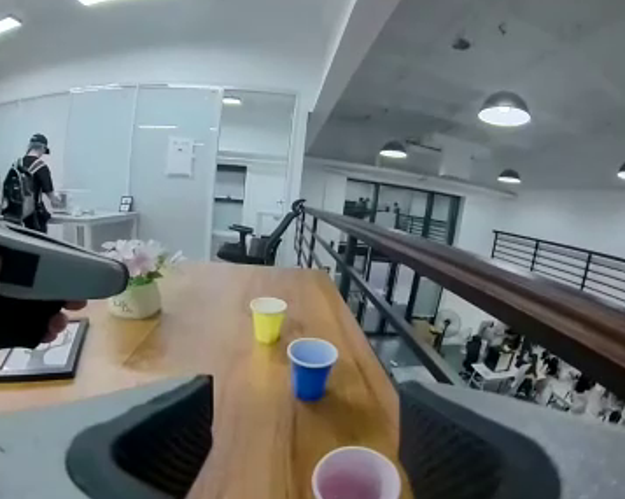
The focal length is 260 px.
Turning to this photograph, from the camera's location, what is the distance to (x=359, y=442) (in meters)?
0.304

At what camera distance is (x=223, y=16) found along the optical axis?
8.375 feet

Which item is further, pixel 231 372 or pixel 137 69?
pixel 137 69

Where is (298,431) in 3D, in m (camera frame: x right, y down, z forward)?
(-0.017, 0.245, 0.313)

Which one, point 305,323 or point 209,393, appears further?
point 305,323

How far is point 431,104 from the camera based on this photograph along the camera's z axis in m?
4.398

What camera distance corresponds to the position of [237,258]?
2.596 m

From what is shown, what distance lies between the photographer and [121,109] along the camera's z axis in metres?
2.736

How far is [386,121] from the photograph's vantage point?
541.3 centimetres

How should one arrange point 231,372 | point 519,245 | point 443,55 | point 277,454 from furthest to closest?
1. point 519,245
2. point 443,55
3. point 231,372
4. point 277,454

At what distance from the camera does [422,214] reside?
662.1 cm

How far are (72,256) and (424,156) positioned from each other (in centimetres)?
638.7

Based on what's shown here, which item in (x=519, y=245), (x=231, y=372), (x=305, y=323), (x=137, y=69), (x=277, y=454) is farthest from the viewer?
(x=519, y=245)

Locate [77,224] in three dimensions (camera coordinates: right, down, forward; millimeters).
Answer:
(-2285, -245, 2050)

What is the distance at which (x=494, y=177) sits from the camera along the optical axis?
5.440 metres

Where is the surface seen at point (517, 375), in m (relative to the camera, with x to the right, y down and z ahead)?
(3.742, 2.273, 3.888)

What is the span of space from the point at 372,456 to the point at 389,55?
4296 millimetres

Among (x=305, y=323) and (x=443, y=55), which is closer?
(x=305, y=323)

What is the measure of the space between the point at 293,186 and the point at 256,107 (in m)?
1.499

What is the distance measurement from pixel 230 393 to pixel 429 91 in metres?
5.150

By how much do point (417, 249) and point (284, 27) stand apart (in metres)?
3.496

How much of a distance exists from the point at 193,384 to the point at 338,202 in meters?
6.231

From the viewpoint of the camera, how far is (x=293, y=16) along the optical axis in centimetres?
264.3
